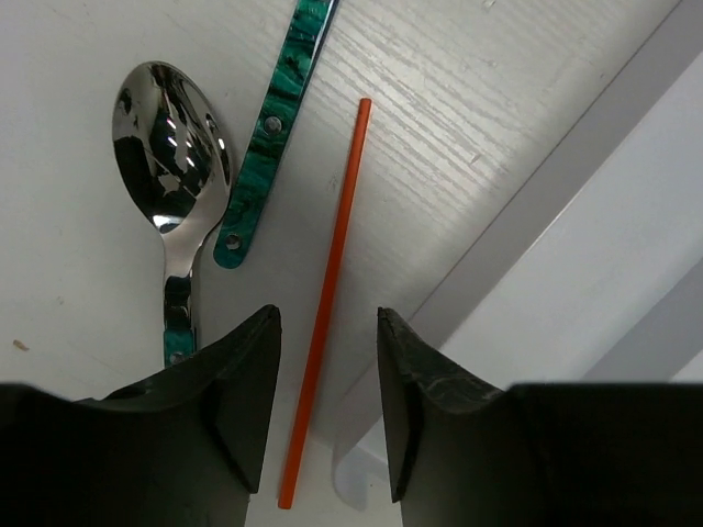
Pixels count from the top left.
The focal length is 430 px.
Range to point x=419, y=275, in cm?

~17.5 cm

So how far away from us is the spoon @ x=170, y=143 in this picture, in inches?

~5.4 in

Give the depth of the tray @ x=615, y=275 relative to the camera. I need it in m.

~0.173 m

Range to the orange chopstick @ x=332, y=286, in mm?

~175 mm

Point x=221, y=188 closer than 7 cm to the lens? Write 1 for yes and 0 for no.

0

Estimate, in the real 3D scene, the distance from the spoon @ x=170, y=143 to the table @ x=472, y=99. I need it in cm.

~10.6 cm

